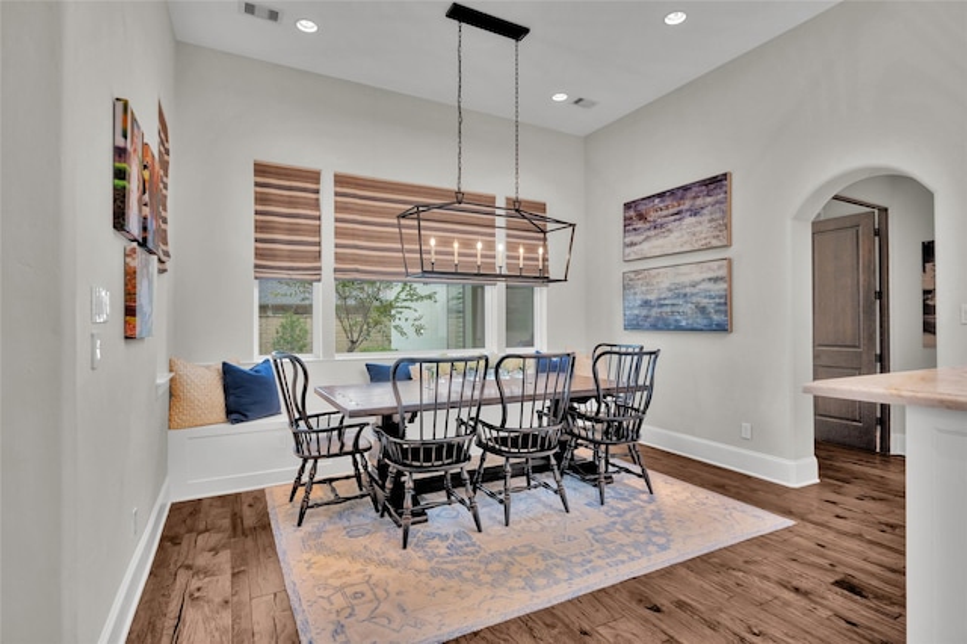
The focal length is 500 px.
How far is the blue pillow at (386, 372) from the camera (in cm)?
428.1
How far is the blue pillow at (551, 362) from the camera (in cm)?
469.5
